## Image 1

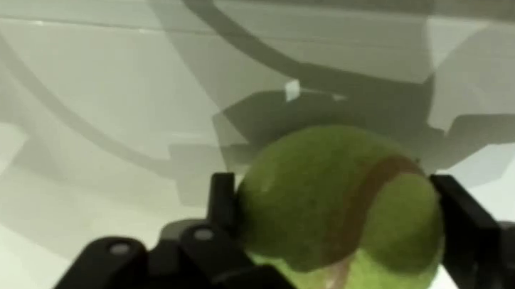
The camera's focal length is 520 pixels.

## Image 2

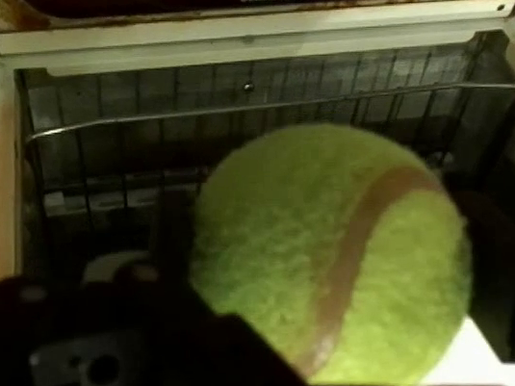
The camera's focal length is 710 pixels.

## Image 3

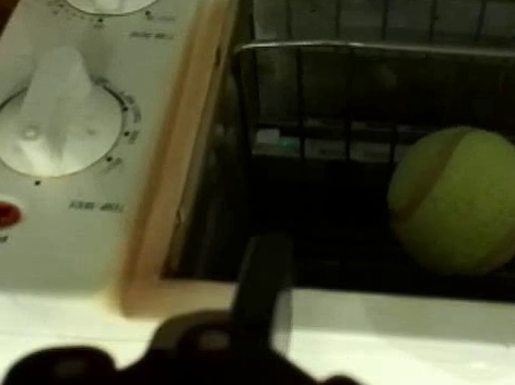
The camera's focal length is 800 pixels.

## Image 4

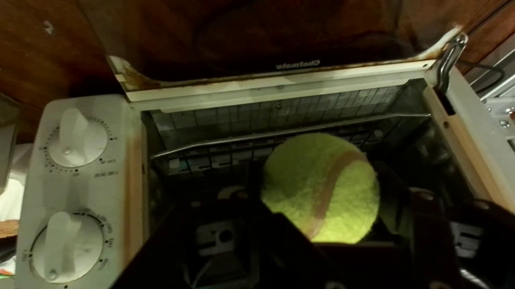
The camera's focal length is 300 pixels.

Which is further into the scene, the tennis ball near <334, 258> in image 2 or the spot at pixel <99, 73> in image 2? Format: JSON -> {"value": "spot at pixel <99, 73> in image 2"}
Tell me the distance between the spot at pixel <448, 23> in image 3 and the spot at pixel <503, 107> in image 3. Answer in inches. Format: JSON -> {"value_in": 2.3}
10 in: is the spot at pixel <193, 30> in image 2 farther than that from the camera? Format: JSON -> {"value": true}
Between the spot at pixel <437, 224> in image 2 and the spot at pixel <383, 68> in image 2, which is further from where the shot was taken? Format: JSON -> {"value": "spot at pixel <383, 68> in image 2"}
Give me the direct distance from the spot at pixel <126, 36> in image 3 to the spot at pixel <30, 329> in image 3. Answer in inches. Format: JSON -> {"value_in": 4.3}
